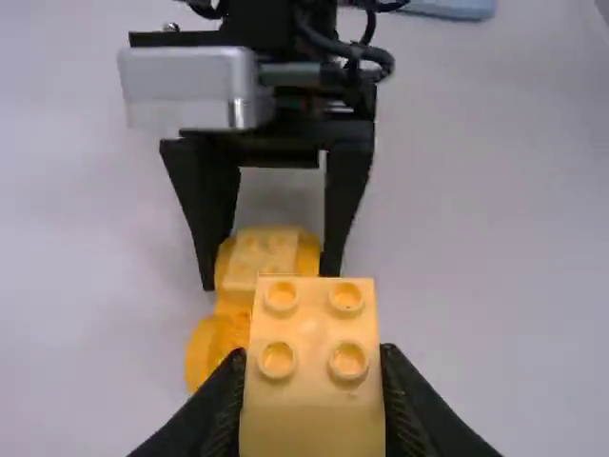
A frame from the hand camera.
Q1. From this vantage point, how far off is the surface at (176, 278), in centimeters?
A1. 22

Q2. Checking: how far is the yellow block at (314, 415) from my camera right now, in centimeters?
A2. 8

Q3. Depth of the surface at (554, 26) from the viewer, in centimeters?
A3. 41

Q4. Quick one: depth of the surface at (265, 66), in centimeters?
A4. 12

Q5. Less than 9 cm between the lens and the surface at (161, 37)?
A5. No.

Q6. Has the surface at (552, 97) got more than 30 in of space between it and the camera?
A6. No.

